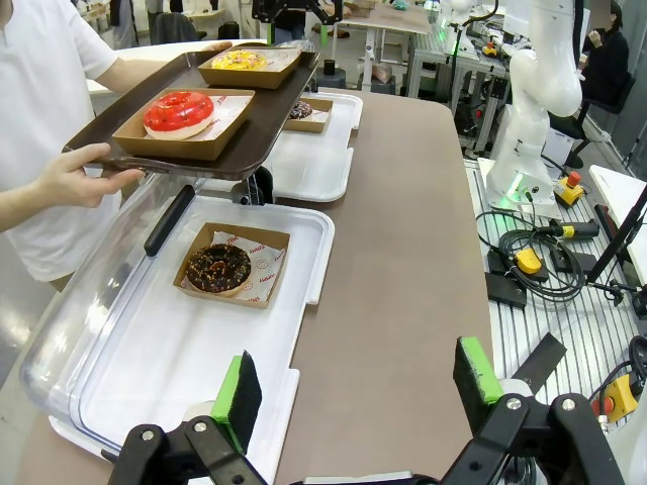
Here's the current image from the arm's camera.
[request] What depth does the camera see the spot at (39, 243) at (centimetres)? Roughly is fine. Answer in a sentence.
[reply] The spot at (39, 243) is at a depth of 56 cm.
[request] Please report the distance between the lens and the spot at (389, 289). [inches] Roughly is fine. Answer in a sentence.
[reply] In this image, the depth of the spot at (389, 289) is roughly 21 in.
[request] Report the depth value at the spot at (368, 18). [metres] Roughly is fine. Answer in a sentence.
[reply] In this image, the depth of the spot at (368, 18) is roughly 2.01 m.
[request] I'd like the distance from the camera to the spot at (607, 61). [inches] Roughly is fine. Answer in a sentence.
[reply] Looking through the camera, the spot at (607, 61) is about 62 in away.
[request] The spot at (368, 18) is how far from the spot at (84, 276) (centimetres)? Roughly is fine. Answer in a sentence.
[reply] The spot at (84, 276) and the spot at (368, 18) are 232 cm apart.
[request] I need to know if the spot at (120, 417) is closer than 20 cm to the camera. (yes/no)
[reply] no
